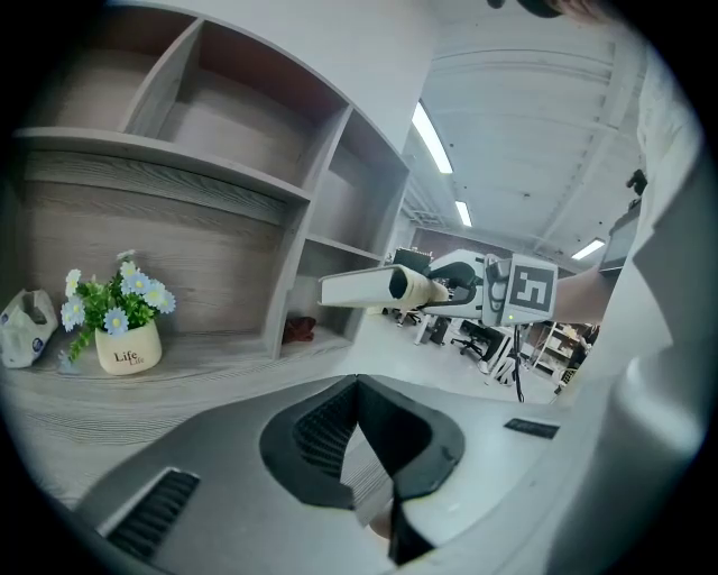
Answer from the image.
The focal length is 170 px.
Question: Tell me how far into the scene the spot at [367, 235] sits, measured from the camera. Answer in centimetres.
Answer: 51.9 centimetres

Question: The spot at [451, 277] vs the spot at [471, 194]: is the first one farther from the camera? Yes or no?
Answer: No

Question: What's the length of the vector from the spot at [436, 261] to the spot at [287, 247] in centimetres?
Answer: 27.3 centimetres

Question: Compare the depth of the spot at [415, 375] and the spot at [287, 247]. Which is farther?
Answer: The spot at [415, 375]

